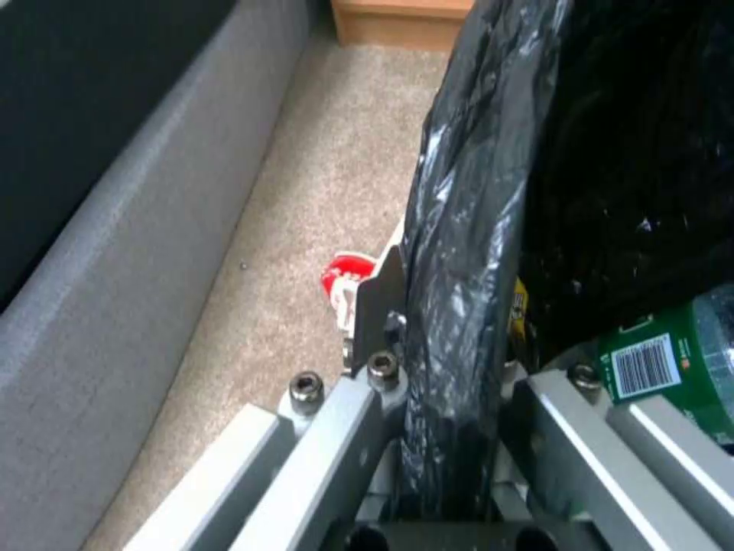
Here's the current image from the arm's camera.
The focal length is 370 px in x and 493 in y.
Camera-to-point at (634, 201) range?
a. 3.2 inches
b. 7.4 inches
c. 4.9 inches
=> b. 7.4 inches
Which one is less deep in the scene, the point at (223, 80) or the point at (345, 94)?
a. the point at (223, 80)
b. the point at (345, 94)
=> a. the point at (223, 80)
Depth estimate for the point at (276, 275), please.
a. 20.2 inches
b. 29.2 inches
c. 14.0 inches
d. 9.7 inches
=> a. 20.2 inches
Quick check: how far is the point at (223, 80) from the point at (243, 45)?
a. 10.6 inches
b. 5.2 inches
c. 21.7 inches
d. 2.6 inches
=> d. 2.6 inches
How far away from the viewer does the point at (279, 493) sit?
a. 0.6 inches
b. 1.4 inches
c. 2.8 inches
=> c. 2.8 inches
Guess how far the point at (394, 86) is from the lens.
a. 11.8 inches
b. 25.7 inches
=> b. 25.7 inches
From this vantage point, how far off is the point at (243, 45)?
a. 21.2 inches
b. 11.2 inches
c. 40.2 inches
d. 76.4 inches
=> a. 21.2 inches
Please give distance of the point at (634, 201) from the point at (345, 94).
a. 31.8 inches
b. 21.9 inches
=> b. 21.9 inches
